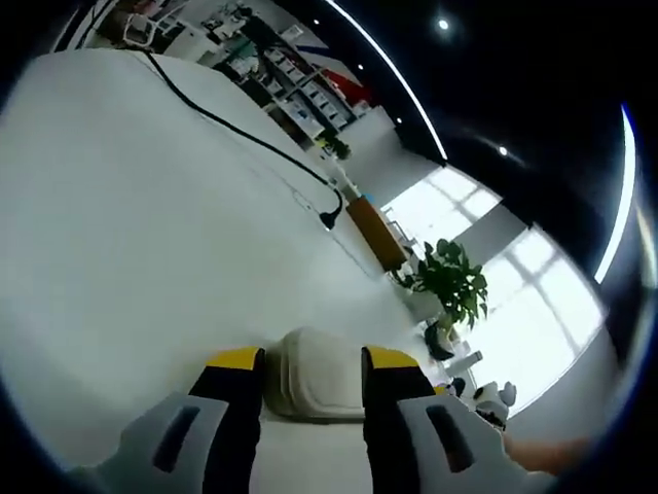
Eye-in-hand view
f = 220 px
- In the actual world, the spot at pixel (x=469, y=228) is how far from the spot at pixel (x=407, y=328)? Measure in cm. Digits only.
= 296.3
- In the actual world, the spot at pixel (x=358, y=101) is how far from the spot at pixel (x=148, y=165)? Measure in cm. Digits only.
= 598.2
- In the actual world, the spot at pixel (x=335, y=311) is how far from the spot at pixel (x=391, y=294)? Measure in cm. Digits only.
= 42.2
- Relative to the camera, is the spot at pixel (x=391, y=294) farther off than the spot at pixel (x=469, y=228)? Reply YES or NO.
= NO
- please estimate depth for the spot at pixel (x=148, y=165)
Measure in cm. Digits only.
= 12.2
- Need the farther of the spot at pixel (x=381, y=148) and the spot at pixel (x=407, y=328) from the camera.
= spot at pixel (x=381, y=148)
